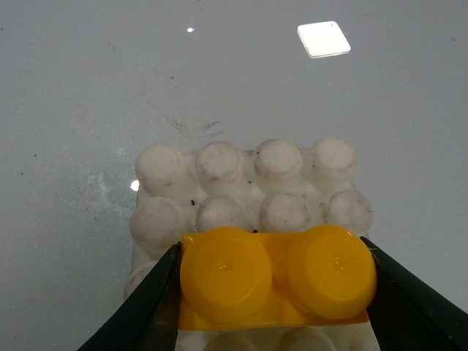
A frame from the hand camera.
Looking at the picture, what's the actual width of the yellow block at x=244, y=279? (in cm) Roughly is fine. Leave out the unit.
3
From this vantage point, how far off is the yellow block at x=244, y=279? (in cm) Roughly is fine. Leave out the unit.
8
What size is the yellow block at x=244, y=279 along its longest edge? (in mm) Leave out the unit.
54
